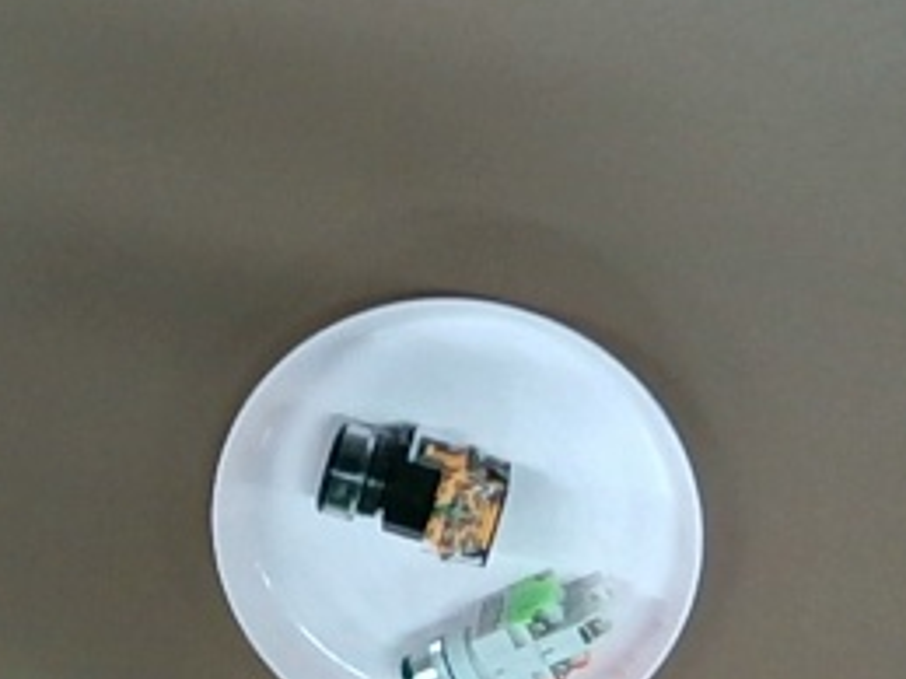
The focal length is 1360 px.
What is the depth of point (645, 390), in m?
0.482
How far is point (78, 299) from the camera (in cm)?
50.7
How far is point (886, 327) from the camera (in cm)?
48.8
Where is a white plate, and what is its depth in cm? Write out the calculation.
Pixel: (337, 596)
Edges: (215, 526), (701, 526)
Size in the image = 701 - 215 = 486 px
Actual size ≈ 18.2 cm
Distance from the camera = focal length × actual size / size in the image = 1360 × 18.2 / 486 = 50.9 cm
